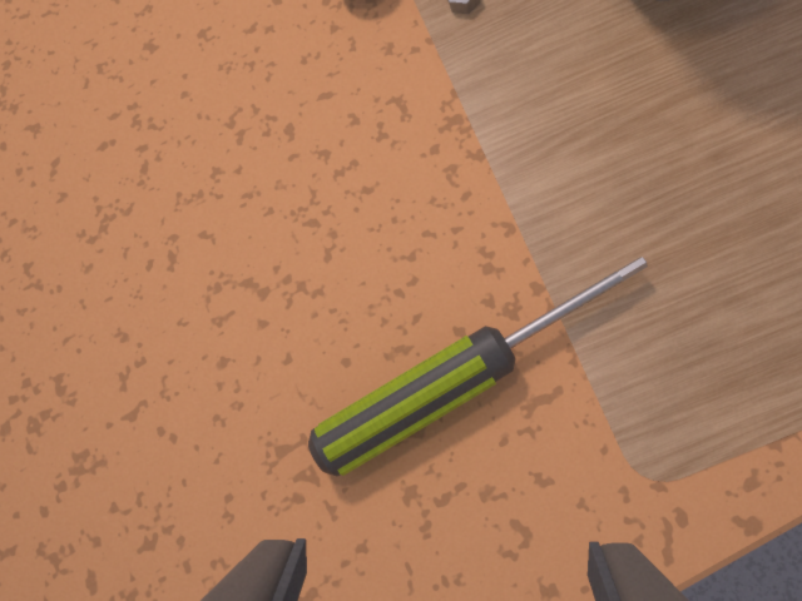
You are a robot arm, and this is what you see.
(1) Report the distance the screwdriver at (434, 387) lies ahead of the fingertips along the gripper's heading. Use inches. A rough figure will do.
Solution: 4 inches
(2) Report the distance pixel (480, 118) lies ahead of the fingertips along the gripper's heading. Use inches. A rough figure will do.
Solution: 7 inches
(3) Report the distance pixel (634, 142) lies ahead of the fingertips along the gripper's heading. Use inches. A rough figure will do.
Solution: 7 inches
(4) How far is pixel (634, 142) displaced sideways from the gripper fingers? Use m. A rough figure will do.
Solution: right 0.07 metres
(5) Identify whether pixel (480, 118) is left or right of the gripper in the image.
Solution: right
